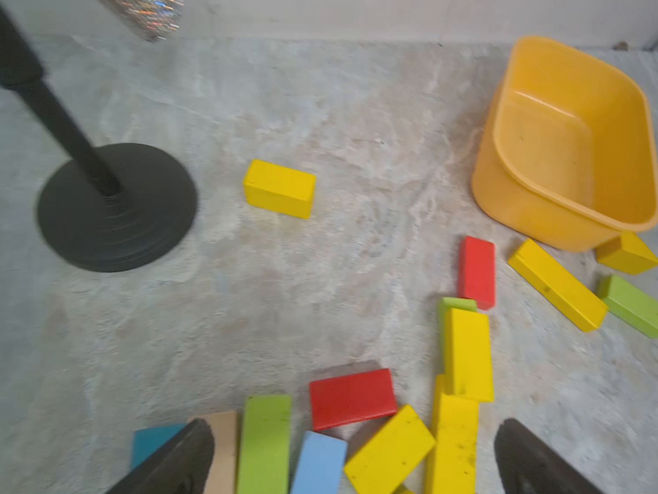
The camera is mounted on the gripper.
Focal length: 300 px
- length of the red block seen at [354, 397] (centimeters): 5.5
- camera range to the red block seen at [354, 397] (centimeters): 19.9
